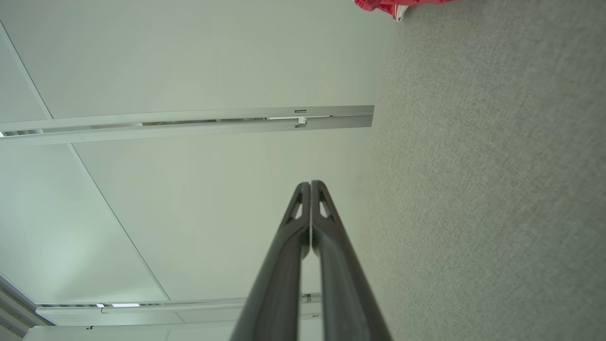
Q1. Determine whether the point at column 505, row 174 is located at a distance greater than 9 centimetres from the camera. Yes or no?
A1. yes

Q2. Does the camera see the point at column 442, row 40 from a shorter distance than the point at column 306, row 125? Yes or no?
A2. yes

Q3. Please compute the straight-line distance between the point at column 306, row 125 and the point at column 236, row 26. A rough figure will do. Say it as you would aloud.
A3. thirty-three centimetres

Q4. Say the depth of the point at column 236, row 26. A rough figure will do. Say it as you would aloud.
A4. fifty-nine centimetres

